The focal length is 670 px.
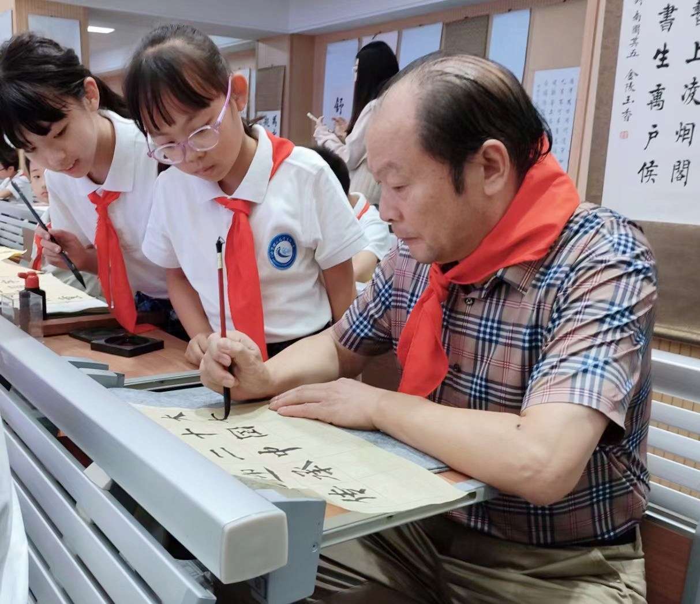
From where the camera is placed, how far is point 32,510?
31.0 inches

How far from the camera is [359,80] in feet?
10.7

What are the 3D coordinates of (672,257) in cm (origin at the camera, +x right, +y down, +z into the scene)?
(109, -15, 225)

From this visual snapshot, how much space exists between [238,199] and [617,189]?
1564 mm

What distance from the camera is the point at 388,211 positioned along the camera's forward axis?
3.30 ft

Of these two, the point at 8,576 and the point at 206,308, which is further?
the point at 206,308

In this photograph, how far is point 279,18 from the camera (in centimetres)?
594

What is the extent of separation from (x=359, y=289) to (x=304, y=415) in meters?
1.31

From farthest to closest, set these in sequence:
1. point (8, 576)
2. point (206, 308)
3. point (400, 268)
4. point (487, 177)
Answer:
point (206, 308) > point (400, 268) > point (487, 177) > point (8, 576)

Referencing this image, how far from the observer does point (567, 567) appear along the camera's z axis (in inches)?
37.9

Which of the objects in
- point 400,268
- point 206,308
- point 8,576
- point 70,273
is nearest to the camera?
point 8,576

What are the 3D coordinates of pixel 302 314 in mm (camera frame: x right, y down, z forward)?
(-109, 27, 1509)

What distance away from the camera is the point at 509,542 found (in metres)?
1.01

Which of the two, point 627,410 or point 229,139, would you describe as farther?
point 229,139

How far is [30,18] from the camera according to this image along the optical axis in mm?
5055

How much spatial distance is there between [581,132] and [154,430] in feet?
7.42

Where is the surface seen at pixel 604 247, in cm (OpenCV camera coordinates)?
(36, -8, 94)

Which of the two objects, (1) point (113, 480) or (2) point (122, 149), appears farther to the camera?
(2) point (122, 149)

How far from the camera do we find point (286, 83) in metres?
6.09

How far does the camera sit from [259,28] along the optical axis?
591cm

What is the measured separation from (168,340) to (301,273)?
37 cm

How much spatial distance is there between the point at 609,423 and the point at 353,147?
9.19 feet

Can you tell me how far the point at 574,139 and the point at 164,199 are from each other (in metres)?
1.65
